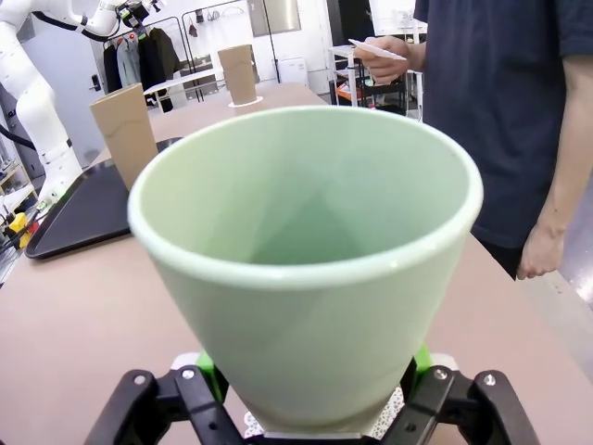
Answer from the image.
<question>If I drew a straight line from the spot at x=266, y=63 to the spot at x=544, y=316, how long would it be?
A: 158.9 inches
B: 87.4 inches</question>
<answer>A: 158.9 inches</answer>
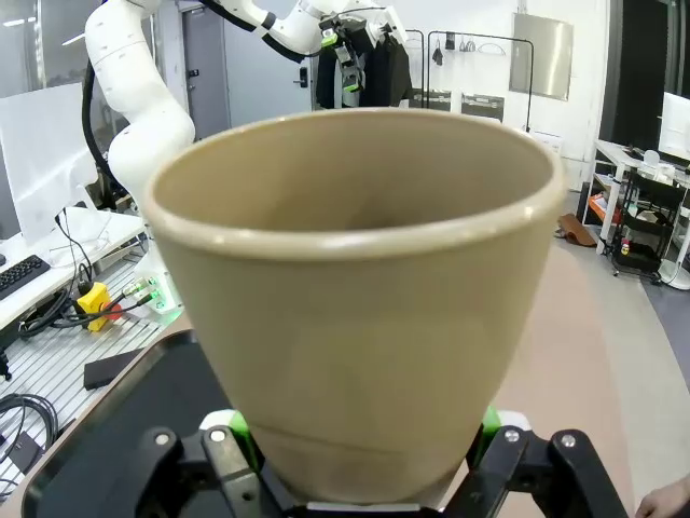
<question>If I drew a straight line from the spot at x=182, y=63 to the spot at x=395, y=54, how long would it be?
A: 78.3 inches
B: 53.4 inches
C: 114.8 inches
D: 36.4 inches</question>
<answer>C: 114.8 inches</answer>
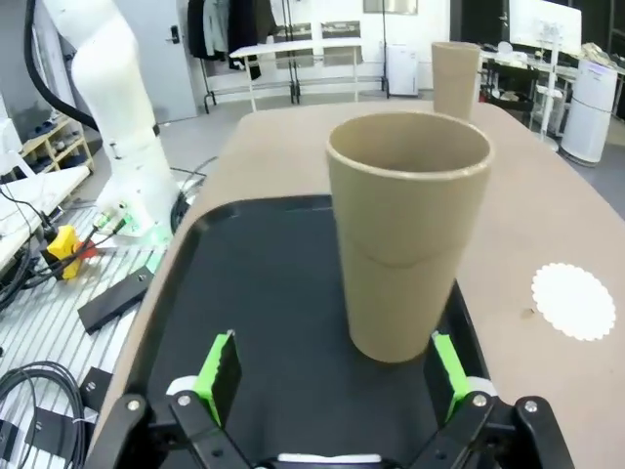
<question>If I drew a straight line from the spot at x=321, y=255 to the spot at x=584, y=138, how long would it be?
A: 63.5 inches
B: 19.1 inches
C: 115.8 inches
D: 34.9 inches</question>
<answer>C: 115.8 inches</answer>
